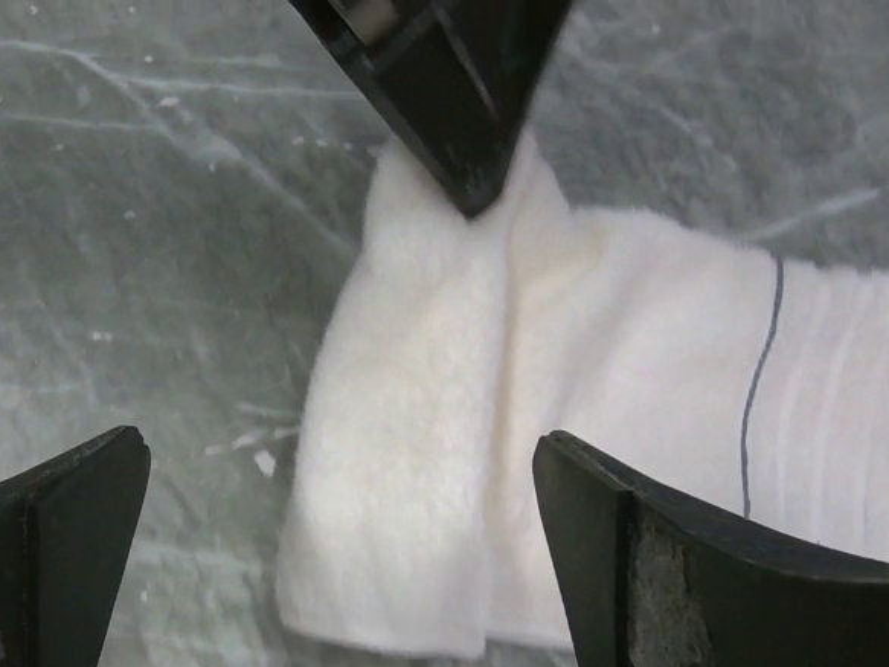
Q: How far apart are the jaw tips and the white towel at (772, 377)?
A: The white towel at (772, 377) lies roughly 179 mm from the fingertips.
